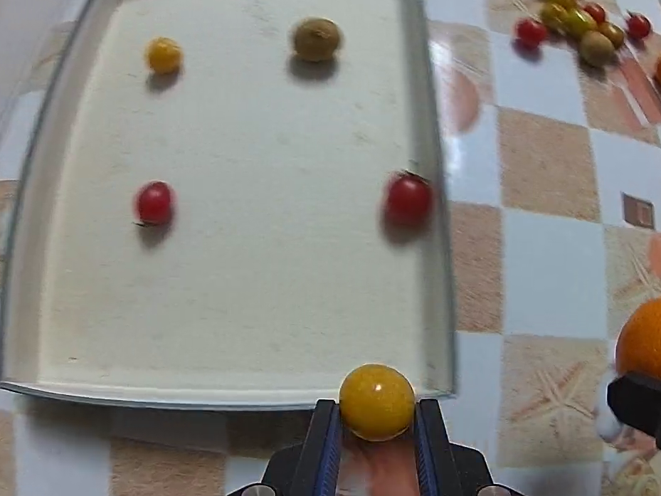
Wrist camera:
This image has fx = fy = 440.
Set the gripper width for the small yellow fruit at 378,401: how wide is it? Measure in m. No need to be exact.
It measures about 0.02 metres.

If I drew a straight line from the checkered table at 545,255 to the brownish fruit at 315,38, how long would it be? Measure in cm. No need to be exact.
Just about 17 centimetres.

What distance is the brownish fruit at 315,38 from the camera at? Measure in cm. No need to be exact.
Maybe 20 centimetres.

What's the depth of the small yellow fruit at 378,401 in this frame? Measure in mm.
It's 116 millimetres away.

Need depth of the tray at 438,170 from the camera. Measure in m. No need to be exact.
It's 0.19 metres away.

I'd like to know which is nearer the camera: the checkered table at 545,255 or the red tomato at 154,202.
The red tomato, it seems.

